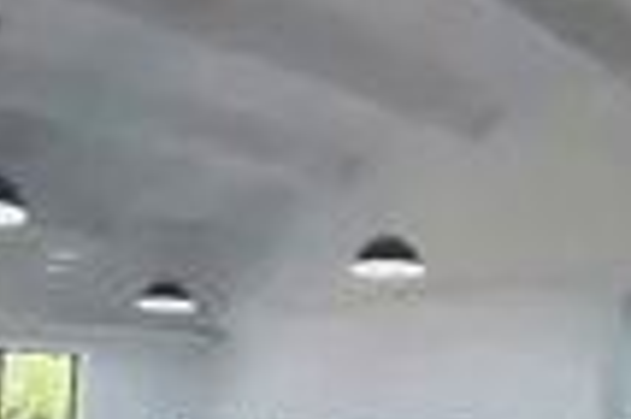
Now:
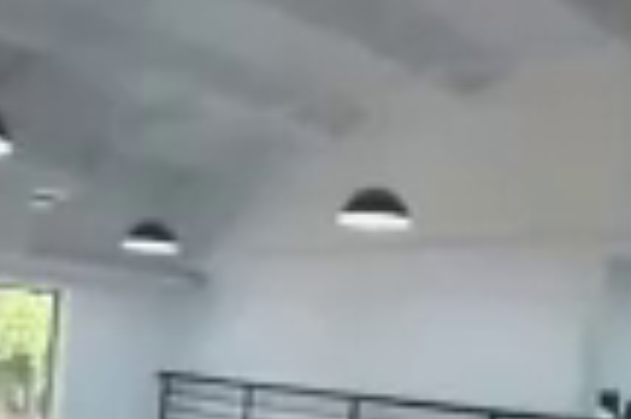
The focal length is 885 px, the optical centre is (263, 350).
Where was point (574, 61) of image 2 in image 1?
[577, 101]
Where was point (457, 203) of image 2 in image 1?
[467, 247]
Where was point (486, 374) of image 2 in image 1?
[507, 416]
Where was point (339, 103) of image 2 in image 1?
[345, 154]
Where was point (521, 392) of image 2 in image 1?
out of view
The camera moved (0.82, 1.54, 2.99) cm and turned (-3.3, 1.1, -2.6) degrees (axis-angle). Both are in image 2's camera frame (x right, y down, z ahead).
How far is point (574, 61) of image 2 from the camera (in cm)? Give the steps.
In image 1: (577, 101)
Lens distortion: too large to triangulate
Estimated depth ≈ 607.7 cm
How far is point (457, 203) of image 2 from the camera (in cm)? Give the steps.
In image 1: (467, 247)
Lens distortion: small
Without the rotation = (467, 247) rotated by (3.3, -1.1, 2.6) degrees = (456, 205)
Disparity in y = 205 − 203 = 2 px, too small to triangulate
Estimated depth ≈ 654.5 cm
